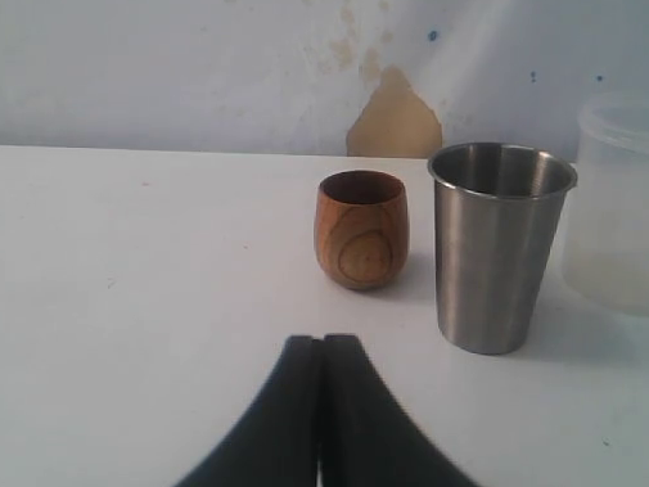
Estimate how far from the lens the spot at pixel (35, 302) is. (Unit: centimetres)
I'd say 48.9cm.
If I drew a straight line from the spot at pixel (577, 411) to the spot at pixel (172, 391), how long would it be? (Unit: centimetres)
That's roughly 24.5cm.
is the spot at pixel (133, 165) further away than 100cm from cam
No
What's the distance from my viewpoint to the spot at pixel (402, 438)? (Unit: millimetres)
I'd estimate 83mm.
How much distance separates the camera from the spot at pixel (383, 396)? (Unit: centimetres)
Approximately 9.4cm.
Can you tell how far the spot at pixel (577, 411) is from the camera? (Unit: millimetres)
It's roughly 389mm from the lens.
